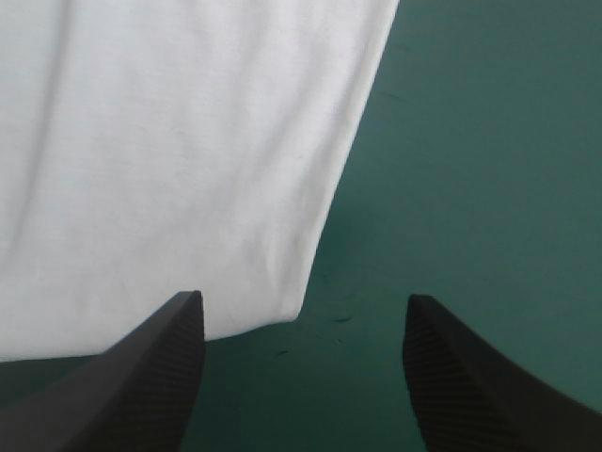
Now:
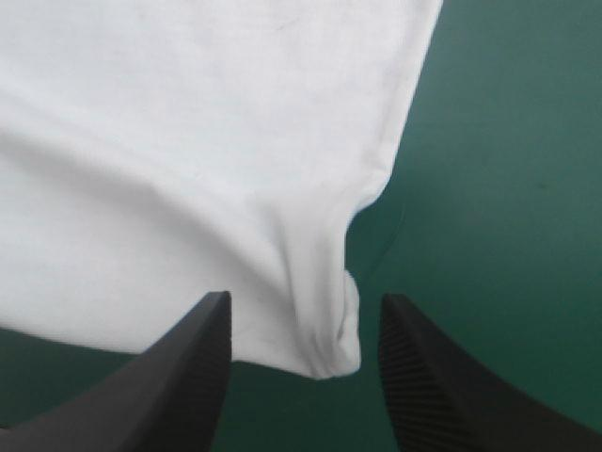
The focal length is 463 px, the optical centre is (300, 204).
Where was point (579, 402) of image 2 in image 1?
out of view
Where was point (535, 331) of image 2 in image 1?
out of view
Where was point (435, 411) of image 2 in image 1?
on the gripper
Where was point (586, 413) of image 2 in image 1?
out of view
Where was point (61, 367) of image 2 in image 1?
out of view
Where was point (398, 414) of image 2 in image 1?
on the gripper
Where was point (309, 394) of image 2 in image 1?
out of view
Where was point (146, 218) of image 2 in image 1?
hidden
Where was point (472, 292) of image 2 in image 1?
out of view
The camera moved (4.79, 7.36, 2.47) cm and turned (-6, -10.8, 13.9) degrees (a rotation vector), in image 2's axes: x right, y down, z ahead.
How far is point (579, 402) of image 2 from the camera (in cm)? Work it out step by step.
In image 1: out of view, so can't triangulate
Depth by eye ≈ 21.1 cm
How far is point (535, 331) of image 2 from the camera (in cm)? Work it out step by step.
In image 1: out of view, so can't triangulate
Depth by eye ≈ 20.6 cm
